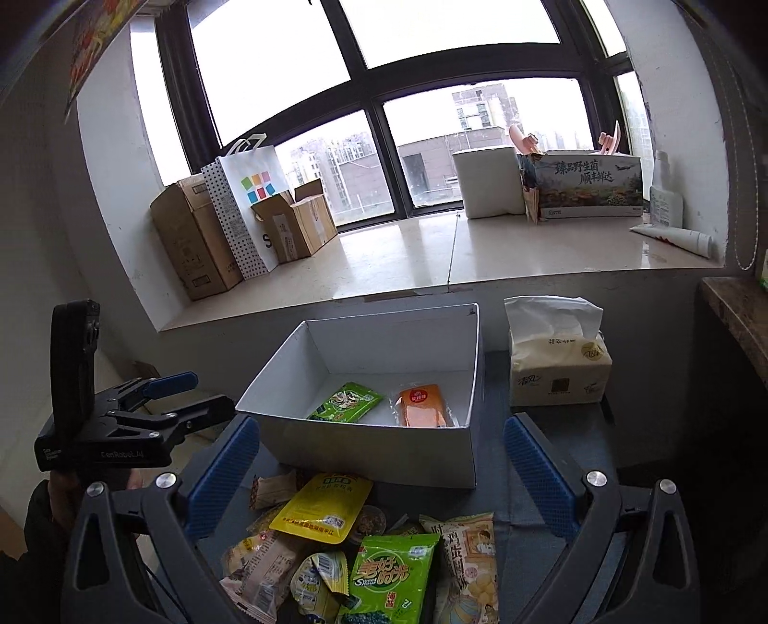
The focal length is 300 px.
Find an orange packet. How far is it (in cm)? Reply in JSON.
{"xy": [422, 403], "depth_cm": 40.2}
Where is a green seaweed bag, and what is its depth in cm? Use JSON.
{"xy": [390, 570], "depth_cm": 19.2}
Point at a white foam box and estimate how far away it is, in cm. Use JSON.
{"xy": [393, 352], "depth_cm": 46.7}
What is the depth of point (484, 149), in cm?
58.5
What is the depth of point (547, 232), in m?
0.510
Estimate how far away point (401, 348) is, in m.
0.457
